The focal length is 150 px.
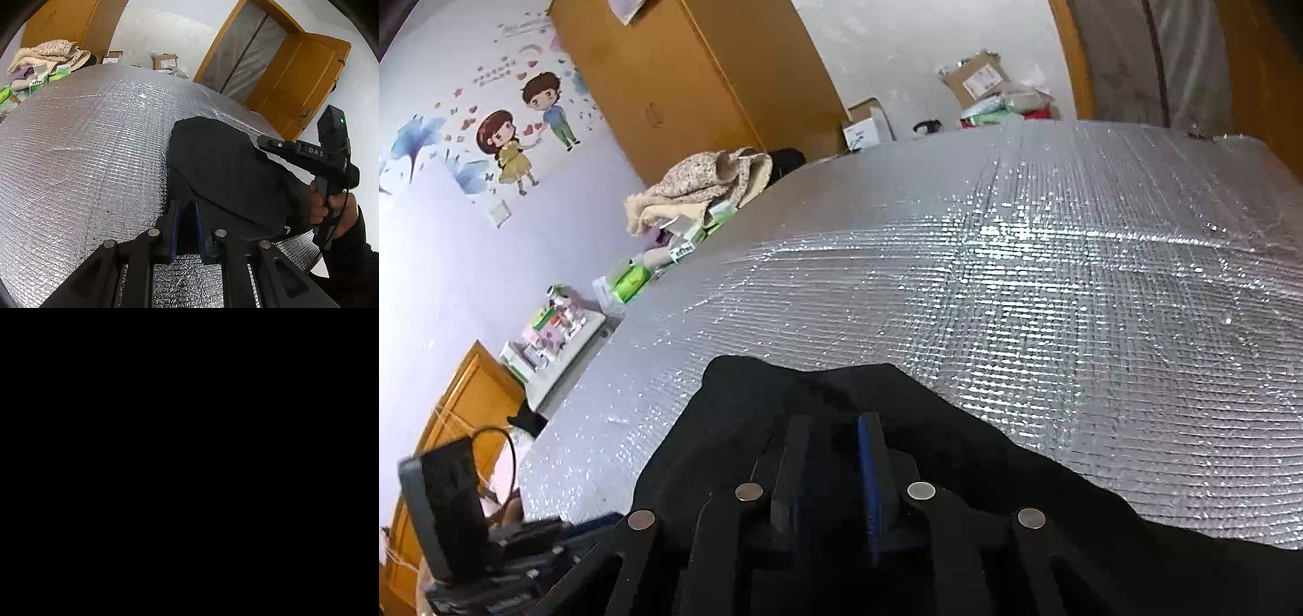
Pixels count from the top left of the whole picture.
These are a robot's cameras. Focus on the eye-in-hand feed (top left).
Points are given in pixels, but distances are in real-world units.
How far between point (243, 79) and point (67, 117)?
6.492ft

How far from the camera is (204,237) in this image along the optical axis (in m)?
0.076

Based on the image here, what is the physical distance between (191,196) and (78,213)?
0.364 feet

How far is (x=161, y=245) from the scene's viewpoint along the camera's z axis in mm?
69

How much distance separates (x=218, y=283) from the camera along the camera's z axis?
0.316ft

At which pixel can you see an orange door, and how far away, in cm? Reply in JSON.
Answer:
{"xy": [296, 78], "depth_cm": 93.5}

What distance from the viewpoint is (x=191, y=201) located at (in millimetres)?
138

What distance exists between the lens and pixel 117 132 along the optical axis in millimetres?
175

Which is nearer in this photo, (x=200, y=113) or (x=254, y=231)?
(x=254, y=231)

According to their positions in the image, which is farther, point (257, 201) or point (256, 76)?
point (256, 76)

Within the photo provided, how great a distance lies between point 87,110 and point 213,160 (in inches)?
8.24

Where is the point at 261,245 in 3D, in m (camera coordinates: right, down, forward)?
(0.040, 0.043, 0.064)

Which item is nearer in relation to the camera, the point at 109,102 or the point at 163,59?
the point at 109,102

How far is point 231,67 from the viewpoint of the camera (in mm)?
1434

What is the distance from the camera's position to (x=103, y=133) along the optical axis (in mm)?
163

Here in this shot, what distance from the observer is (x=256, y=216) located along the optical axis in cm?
16.1

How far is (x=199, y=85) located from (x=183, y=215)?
1.933 feet

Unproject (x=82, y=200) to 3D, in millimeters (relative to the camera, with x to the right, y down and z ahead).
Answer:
(-93, 30, 102)
